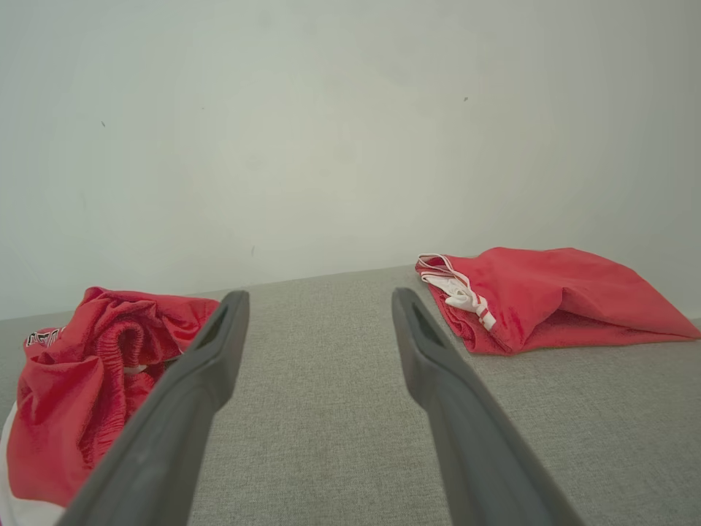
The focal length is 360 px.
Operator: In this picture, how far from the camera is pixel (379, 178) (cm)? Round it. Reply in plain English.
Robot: Pixel (379, 178) appears at a camera distance of 61 cm.
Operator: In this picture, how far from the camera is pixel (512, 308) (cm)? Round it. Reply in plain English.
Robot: Pixel (512, 308) appears at a camera distance of 30 cm.
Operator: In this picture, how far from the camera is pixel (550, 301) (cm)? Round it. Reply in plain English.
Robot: Pixel (550, 301) appears at a camera distance of 29 cm.
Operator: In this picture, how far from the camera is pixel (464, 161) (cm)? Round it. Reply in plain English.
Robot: Pixel (464, 161) appears at a camera distance of 61 cm.
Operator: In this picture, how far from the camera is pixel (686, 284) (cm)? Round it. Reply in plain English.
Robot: Pixel (686, 284) appears at a camera distance of 71 cm.
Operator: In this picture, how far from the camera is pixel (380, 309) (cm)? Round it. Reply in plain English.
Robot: Pixel (380, 309) appears at a camera distance of 38 cm.
